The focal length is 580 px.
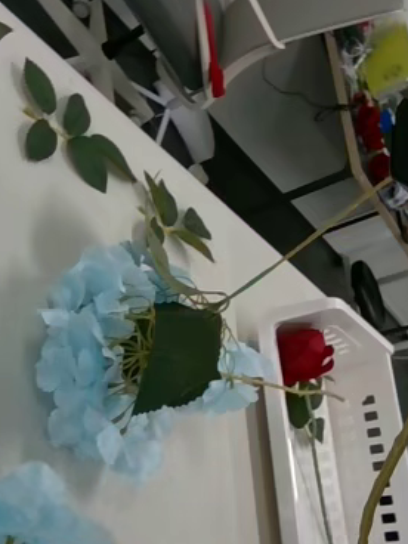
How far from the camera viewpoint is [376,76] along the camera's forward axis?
95.01 inches

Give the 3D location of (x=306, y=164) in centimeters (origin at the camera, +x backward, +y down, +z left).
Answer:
(-321.3, -56.6, -55.1)

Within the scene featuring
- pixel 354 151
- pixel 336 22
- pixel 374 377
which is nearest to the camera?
pixel 374 377

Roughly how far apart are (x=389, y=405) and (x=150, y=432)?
0.53 m

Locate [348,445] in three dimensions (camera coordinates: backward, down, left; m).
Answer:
(-0.854, 0.263, -0.218)

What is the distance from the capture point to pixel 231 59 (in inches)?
64.33

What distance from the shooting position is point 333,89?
9.073ft

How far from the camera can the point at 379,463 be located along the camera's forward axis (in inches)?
32.59

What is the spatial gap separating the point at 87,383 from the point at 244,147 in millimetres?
2791

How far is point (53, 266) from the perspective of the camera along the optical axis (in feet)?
1.54

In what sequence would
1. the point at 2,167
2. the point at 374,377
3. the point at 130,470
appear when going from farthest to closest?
the point at 374,377 > the point at 2,167 > the point at 130,470

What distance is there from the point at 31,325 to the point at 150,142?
0.32 meters

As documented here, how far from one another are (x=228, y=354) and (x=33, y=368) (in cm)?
17.2

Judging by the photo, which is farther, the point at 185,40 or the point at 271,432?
the point at 185,40

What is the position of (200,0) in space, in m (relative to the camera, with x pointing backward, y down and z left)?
(-1.464, -0.640, 0.009)

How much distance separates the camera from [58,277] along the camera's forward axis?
1.534 ft

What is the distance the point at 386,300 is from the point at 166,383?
4247mm

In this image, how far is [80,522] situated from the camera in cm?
28.8

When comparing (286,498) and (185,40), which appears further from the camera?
(185,40)

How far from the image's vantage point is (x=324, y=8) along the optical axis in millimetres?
1601

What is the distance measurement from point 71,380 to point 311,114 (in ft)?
8.88

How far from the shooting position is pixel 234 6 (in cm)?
188.5

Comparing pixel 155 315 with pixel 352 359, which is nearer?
pixel 155 315
